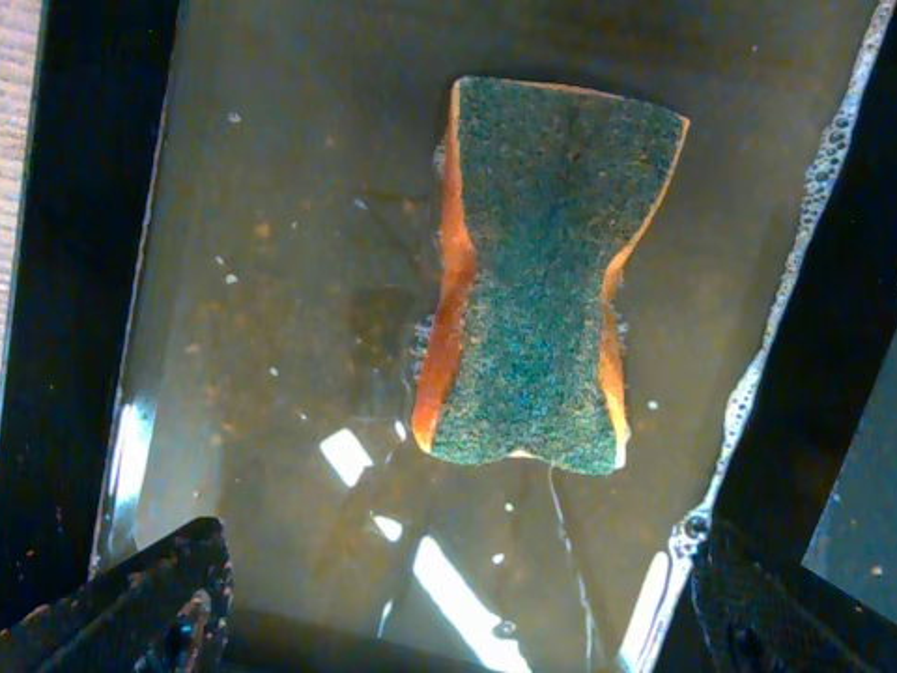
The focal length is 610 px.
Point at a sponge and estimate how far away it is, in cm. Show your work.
Pixel: (561, 152)
Edges: (519, 454), (572, 86)
Apparent span = √((572 − 519)² + (454 − 86)²) = 372 px
True span ≈ 8.3 cm
Depth = focal length × true span / apparent span = 610 × 8.3 / 372 = 13.6 cm
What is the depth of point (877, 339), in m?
0.135
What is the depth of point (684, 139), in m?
0.155
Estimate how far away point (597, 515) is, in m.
0.177
